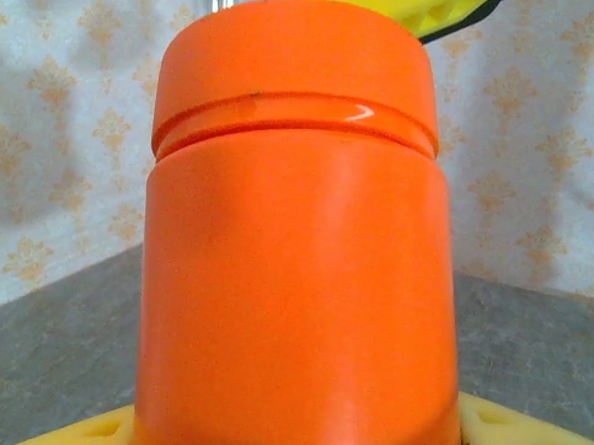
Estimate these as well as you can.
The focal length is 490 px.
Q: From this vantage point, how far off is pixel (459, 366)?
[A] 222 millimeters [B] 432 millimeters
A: B
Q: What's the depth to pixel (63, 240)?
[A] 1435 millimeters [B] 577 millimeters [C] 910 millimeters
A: B
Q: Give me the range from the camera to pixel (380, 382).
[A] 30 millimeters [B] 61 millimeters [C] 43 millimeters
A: B
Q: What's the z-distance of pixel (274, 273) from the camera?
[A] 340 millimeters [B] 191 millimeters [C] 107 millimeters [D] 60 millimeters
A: D
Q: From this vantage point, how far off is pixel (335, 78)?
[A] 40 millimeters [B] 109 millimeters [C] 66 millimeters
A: C
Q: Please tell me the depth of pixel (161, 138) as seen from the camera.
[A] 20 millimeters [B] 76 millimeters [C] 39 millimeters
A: B
